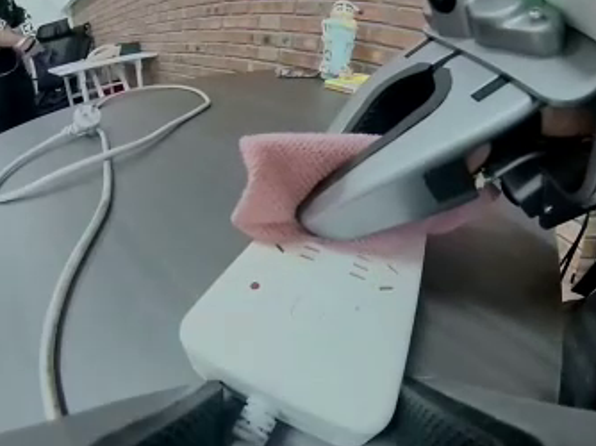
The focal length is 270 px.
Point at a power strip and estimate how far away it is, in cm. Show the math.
Position in the image: (304, 327)
Endpoints: (195, 306), (408, 346)
Size in the image = √((408 − 195)² + (346 − 306)²) = 217 px
Real size ≈ 8.6 cm
Distance = focal length × real size / size in the image = 270 × 8.6 / 217 = 10.7 cm
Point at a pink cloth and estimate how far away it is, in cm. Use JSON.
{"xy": [284, 165], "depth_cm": 11.9}
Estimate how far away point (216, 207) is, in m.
0.200
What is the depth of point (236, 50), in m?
0.989
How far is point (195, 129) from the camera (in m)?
0.321
